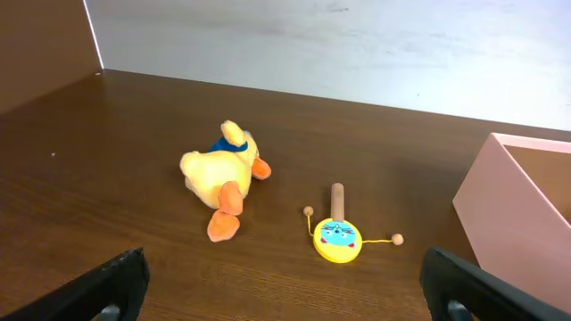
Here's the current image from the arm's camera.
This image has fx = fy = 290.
Forward distance along the gripper's pointing direction, fingertips to the toy @ x=219, y=170? Round it.
The toy @ x=219, y=170: 20 centimetres.
How far do I shift left or right to line up with the toy @ x=219, y=170? Round it.
Something like 7 centimetres left.
How far does the TCP still need to travel forward to reach the level of the box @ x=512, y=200? Round it.
15 centimetres in the pointing direction.
Does the box sit on the left-hand side of the gripper in this picture?
No
